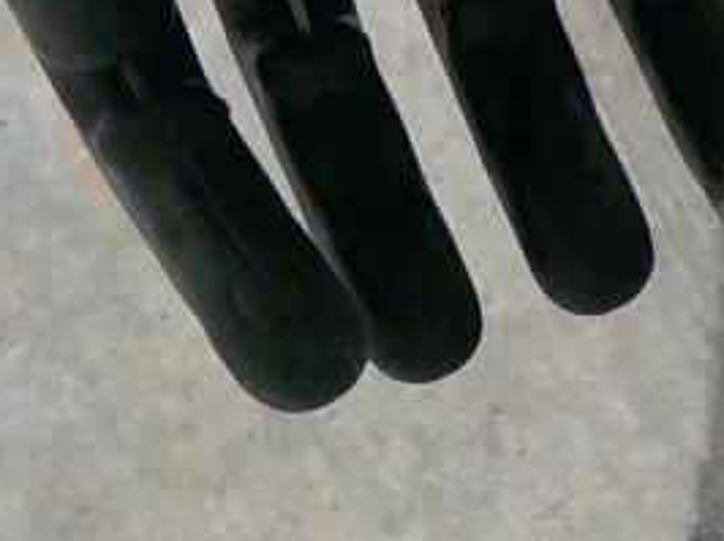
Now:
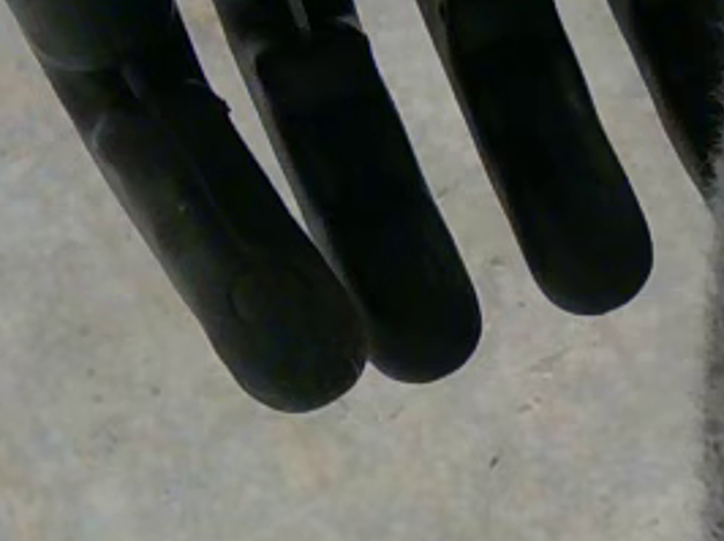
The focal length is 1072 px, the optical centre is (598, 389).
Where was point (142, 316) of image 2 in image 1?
[143, 493]
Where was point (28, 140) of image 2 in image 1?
[24, 325]
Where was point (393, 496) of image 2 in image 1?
out of view
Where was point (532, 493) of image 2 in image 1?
out of view
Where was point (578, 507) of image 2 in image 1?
out of view
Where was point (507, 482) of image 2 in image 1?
out of view
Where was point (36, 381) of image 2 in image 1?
out of view
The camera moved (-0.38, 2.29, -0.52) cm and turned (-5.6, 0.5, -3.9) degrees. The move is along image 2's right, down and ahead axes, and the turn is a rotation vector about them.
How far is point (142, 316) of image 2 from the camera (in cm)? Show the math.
In image 1: (143, 493)
Lens distortion: small
Without the rotation = (143, 493) rotated by (5.6, -0.5, 3.9) degrees = (131, 357)
Shift in y = 357 - 316 = 41 px
Pixels from centre = 357 - 389 = -32 px
Depth = (focal length * move down - pixels from centre * move ahead) / shift = (1072 * 2.29 - (-32) * (-0.52)) / 41 = (2454.88 - 16.64) / 41 = 2438.24 / 41 = 59.5 cm
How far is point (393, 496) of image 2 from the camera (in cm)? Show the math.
In image 1: out of view, so can't triangulate
Depth by eye ≈ 63.1 cm
